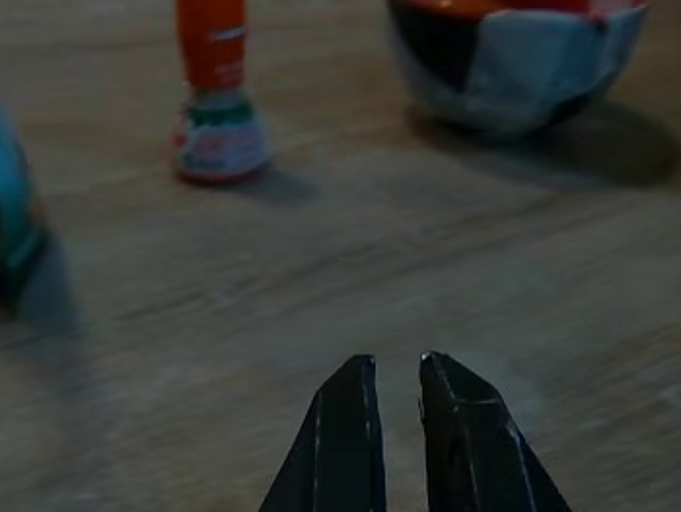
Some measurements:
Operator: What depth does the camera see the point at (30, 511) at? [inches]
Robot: 7.7 in
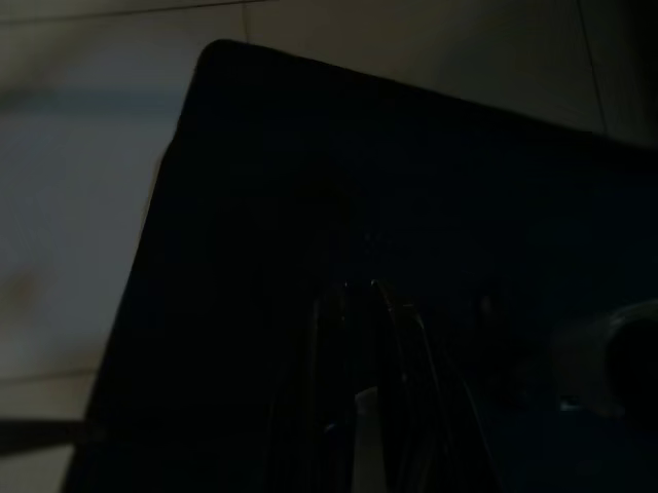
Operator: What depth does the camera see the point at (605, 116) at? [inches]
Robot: 32.3 in
